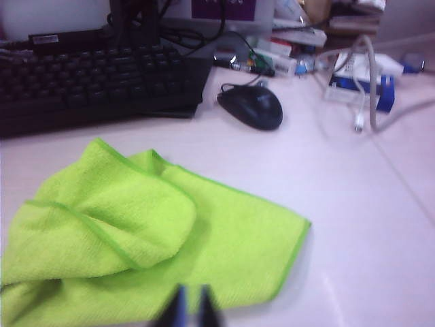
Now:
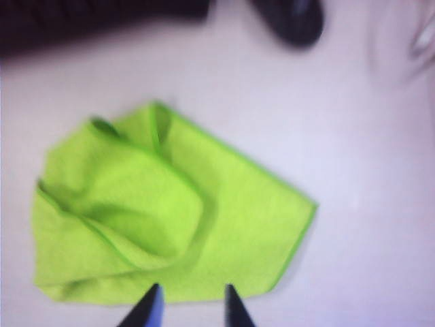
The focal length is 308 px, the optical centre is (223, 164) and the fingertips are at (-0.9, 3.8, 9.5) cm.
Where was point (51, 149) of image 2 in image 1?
[49, 177]
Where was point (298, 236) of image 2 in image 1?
[297, 241]
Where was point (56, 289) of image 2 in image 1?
[15, 292]
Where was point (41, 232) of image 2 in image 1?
[19, 228]
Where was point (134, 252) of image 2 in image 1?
[127, 240]
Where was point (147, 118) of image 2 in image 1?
[144, 157]
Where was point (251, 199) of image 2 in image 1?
[244, 217]
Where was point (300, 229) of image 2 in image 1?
[297, 235]
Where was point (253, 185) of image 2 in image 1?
[245, 206]
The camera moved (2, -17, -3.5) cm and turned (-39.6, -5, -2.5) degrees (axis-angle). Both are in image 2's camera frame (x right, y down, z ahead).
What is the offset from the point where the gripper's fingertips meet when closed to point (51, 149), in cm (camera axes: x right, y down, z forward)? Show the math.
In image 1: (49, 177)
Lens distortion: small
Corrected for the turn = (49, 177) rotated by (39.6, 5, 2.5) degrees = (50, -74)
Disparity in y = -74 - 149 = -223 px
Pixels from centre = -74 - 164 = -238 px
Depth = (focal length * move down - pixels from centre * move ahead) / disparity = (308 * (-17) - (-238) * (-3.5)) / (-223) = (-5236 - 833) / (-223) = -6069 / (-223) = 27.2 cm
Right of the camera ≈ -15.0 cm
Down from the camera ≈ -1.3 cm
Offset = (right, down, depth) - fingertips = (-15.0, -1.3, 27.2) - (-0.9, 3.8, 9.5) = (-14.1, -5.1, 17.7) cm
Would the fingertips close on that exact spot? no
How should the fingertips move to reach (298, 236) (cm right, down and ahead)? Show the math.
In image 1: (297, 241)
Lens distortion: small
Corrected for the turn = (297, 241) rotated by (39.6, 5, 2.5) degrees = (335, 20)
Disparity in y = 20 - 236 = -216 px
Pixels from centre = 20 - 164 = -144 px
Depth = (focal length * move down - pixels from centre * move ahead) / disparity = (308 * (-17) - (-144) * (-3.5)) / (-216) = (-5236 - 504) / (-216) = -5740 / (-216) = 26.6 cm
Right of the camera = (x - centre x) * depth / focal length = (298 - 223) * 26.6 / 308 = 6.5 cm
Down from the camera = (y - centre y) * depth / focal length = (236 - 164) * 26.6 / 308 = 6.2 cm
Offset = (right, down, depth) - fingertips = (6.5, 6.2, 26.6) - (-0.9, 3.8, 9.5) = (7.4, 2.4, 17.1) cm
Would the fingertips close on that exact spot? no
